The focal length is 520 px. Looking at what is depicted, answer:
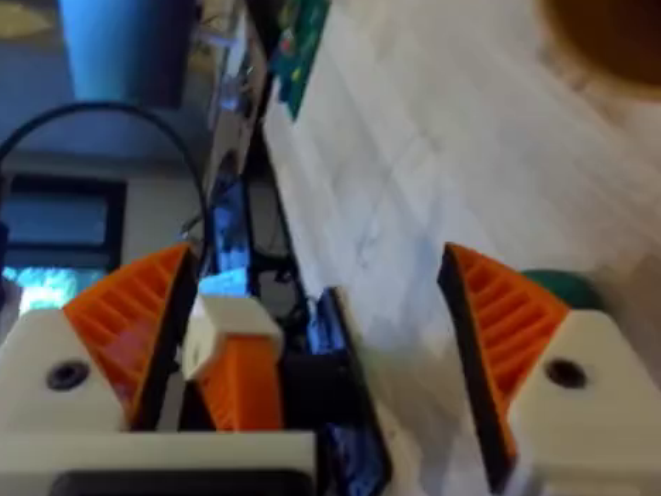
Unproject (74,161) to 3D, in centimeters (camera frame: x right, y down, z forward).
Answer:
(-193.3, -65.0, 379.6)

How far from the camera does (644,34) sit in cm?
16.4

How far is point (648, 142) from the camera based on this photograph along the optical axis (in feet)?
0.755

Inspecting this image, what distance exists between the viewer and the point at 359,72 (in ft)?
1.769

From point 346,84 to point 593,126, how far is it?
13.98 inches

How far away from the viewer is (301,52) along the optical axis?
73.0 centimetres

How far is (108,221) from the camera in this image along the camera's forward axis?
369.5cm

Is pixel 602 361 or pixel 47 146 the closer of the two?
pixel 602 361

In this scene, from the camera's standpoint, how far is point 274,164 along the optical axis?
85.1 centimetres

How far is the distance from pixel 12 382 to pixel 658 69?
0.191 m

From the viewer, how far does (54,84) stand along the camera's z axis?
329.9 centimetres

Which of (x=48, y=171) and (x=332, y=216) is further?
(x=48, y=171)

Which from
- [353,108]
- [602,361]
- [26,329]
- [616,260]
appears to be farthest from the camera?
[353,108]

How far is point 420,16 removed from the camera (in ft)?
1.401

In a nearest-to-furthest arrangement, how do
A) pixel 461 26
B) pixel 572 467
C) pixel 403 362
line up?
1. pixel 572 467
2. pixel 461 26
3. pixel 403 362

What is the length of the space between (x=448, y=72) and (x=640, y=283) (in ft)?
0.707

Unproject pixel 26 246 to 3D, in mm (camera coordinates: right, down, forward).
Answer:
(-2050, -9, 3383)

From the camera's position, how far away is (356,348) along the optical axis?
497 mm

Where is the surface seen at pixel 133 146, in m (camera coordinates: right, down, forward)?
(-1.468, -0.759, 3.771)

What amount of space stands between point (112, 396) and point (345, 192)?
0.441 m

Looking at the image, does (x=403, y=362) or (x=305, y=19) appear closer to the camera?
(x=403, y=362)

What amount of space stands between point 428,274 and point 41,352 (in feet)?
0.957

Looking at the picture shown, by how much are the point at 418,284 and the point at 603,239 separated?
166 millimetres
